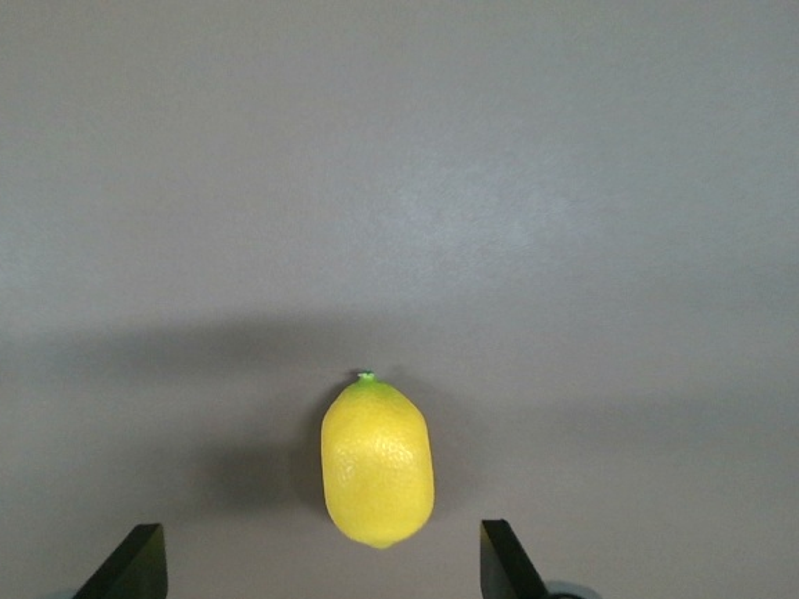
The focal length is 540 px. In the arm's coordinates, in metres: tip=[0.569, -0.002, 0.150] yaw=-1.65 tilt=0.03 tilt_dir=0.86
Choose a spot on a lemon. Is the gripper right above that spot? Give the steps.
Lemon: at (375, 439)
Where the gripper would land: (339, 438)
Error right in the image ~ 0.018 m
Error up in the image ~ 0.000 m
Image right, in the arm's axes = (cos(yaw), sin(yaw)) = (cos(-1.65), sin(-1.65)) = (-0.079, -0.997)
Image up, in the arm's axes = (-sin(yaw), cos(yaw)) = (0.997, -0.079)
Move = error right * image right + error up * image up = 0.018 * (-0.079, -0.997) + 0.000 * (0.997, -0.079) = (-0.001, -0.018) m
Target = tip + move = (0.569, -0.002) + (-0.001, -0.018) = (0.568, -0.020) m
Length of the move = sqrt((-0.001)**2 + (-0.018)**2) = 0.018 m
Lined up (within 0.02 m)? 0.018 < 0.02, so yes
